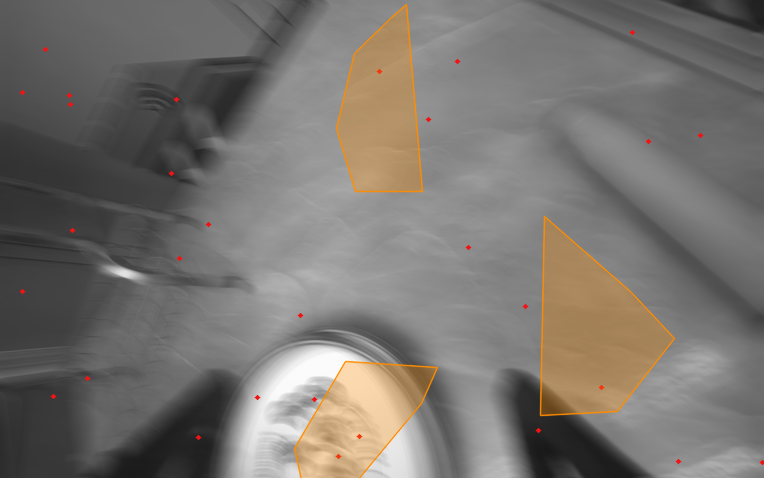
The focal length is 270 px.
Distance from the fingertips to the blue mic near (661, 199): 18.2 centimetres.
